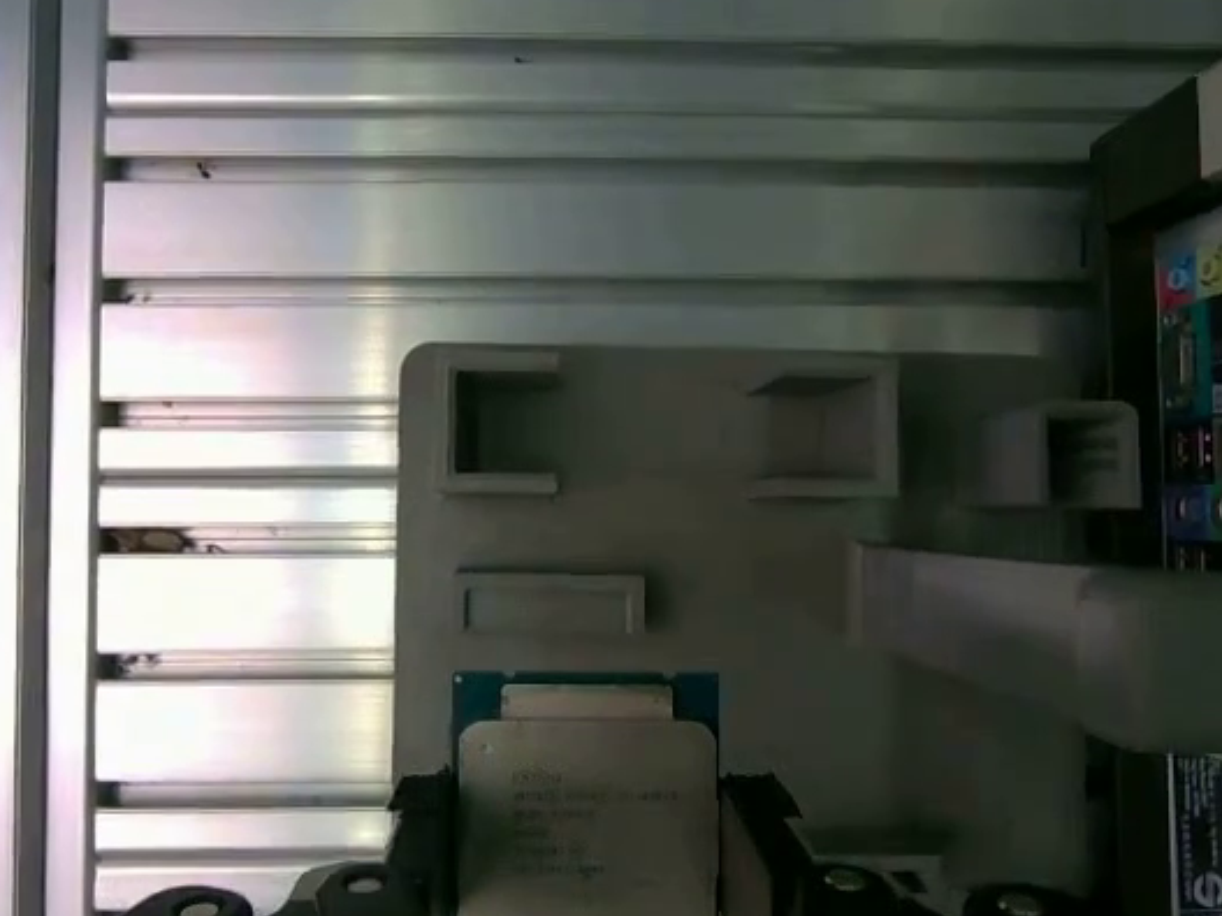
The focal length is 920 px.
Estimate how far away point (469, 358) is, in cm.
25.1
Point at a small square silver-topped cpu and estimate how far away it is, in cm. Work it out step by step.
Pixel: (587, 817)
Edges: (462, 848), (715, 848)
Size in pixels = 715 - 462 = 253 px
Real size ≈ 4.0 cm
Distance = focal length · real size / size in pixels = 920 · 4.0 / 253 = 14.5 cm
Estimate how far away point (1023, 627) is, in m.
0.187
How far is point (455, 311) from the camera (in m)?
0.294
